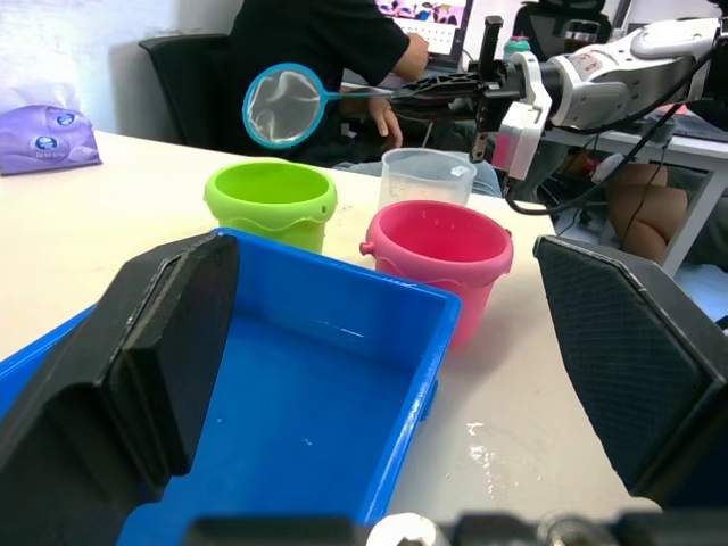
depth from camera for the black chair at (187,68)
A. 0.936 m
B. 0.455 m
A
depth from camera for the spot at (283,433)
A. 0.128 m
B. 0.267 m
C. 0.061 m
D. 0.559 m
B
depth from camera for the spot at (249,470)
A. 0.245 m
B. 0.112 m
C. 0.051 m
A
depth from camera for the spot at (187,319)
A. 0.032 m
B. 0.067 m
B
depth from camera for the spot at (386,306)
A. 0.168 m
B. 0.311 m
B
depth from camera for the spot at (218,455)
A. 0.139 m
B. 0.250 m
B
